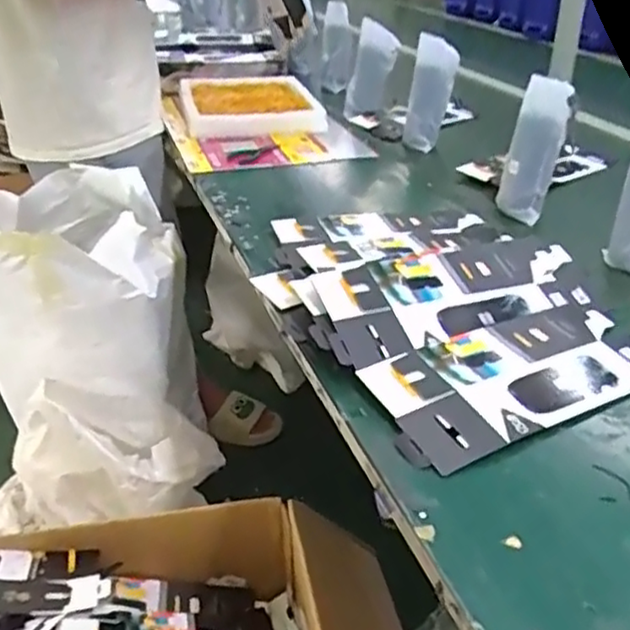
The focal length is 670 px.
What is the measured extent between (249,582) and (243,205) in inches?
23.11

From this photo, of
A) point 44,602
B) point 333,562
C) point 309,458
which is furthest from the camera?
point 309,458

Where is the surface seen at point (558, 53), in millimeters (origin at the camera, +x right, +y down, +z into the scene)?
(615, -660, 1686)

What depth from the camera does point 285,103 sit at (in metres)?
1.520

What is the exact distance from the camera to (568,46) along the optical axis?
5.502 ft

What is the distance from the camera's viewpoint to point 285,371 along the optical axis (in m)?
1.816

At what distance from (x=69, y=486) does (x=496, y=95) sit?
1.260 meters

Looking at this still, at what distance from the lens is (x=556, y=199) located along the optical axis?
1.145 m

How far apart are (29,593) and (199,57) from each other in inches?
63.14

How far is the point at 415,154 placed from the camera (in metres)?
1.398

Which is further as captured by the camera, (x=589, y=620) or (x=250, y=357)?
(x=250, y=357)

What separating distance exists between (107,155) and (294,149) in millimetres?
394

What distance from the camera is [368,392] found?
0.656 m

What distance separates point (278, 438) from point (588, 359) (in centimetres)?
113.3

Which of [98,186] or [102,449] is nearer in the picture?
[102,449]

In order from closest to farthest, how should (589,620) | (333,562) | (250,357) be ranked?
(589,620) → (333,562) → (250,357)

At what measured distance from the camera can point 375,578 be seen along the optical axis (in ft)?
3.004

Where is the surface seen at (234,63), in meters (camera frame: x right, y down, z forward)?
(-0.224, -0.696, 1.852)

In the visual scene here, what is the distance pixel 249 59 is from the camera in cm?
186.0

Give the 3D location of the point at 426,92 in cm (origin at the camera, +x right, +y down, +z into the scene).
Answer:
(23.2, -46.2, 138.6)

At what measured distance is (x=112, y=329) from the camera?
1.205 m

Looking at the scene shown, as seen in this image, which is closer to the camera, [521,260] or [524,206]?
[521,260]

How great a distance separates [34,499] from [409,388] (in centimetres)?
90.0
